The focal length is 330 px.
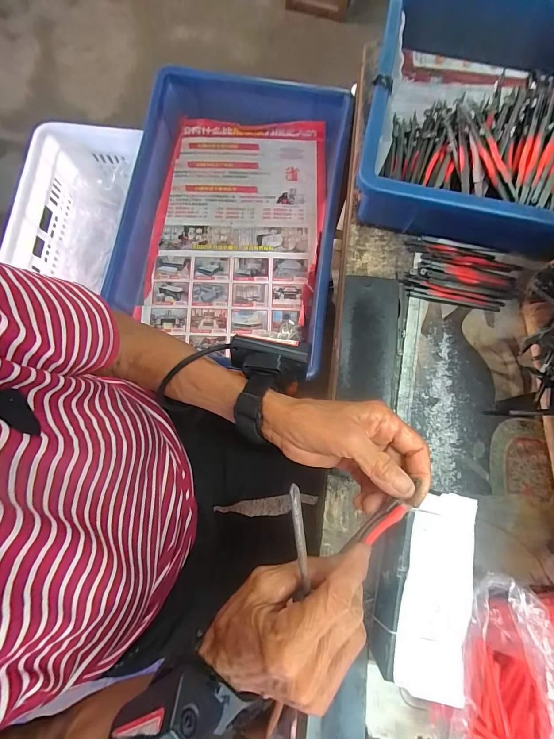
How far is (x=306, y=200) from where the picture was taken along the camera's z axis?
50.3 centimetres

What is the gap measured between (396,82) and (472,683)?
22.05 inches

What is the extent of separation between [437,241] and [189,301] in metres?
0.331

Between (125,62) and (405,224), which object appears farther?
(125,62)

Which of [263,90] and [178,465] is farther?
[263,90]

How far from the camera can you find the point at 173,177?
19.97 inches

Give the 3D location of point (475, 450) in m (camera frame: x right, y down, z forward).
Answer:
(0.207, 0.084, 0.342)

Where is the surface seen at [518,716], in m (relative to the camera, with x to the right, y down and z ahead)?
(0.194, 0.278, 0.263)

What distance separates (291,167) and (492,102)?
27.6 cm

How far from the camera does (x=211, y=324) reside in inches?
18.64

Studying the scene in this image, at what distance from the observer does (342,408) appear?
0.792ft

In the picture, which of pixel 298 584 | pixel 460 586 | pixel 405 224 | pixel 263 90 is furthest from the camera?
pixel 263 90

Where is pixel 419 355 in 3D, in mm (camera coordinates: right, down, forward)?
(155, -15, 359)

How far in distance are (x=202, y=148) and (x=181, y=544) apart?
0.564 meters

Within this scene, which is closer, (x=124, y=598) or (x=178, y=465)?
(x=124, y=598)

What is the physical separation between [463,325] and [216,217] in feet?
1.230

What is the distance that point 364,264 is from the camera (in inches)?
14.91

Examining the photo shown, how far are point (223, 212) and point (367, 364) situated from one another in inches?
13.06

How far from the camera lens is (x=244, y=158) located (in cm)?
51.4

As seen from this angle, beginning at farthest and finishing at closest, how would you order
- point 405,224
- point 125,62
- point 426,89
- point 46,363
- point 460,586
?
point 125,62
point 426,89
point 405,224
point 460,586
point 46,363

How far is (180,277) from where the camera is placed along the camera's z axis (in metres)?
0.484

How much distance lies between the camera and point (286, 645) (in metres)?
0.175

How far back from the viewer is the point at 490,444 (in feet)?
1.126
